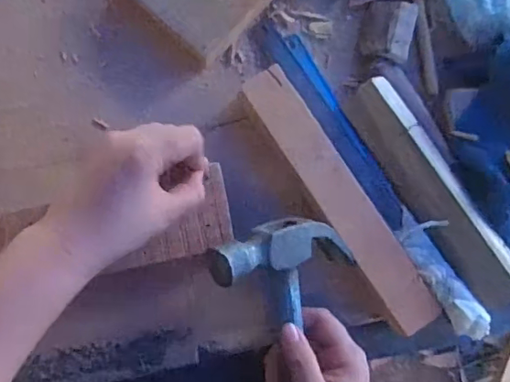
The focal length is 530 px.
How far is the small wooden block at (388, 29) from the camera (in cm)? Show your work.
Edges: (396, 1), (396, 64)
Physical span ≈ 5.4 cm
Span in pixels = 64 - 1 = 63 px
Distance from the camera = focal length · physical span / span in pixels = 530 · 5.4 / 63 = 45.4 cm
